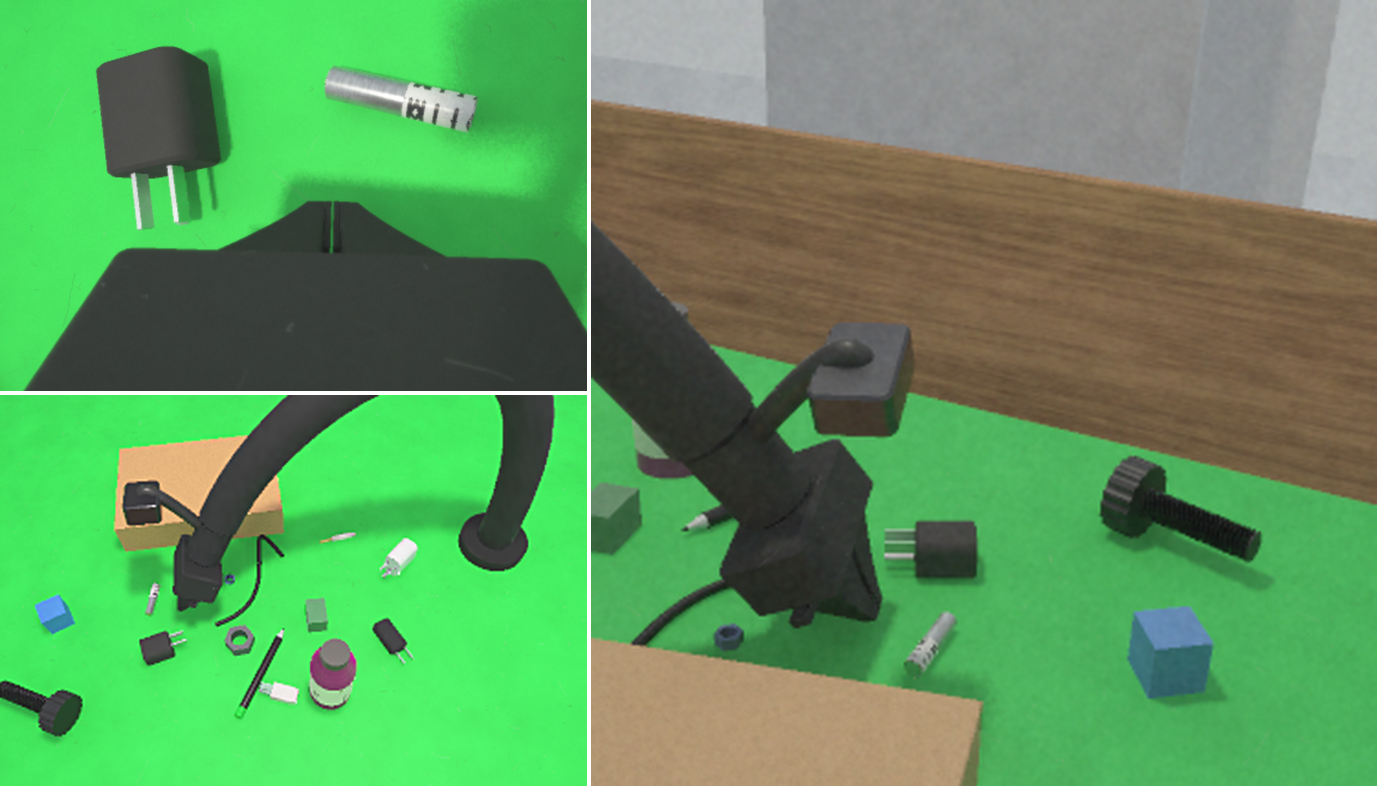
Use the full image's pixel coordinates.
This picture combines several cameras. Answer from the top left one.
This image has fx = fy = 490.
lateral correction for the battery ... Right.
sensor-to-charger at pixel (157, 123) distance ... 142 millimetres.
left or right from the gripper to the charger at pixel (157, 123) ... Left.
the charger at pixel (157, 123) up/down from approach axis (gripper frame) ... Up 25 millimetres.
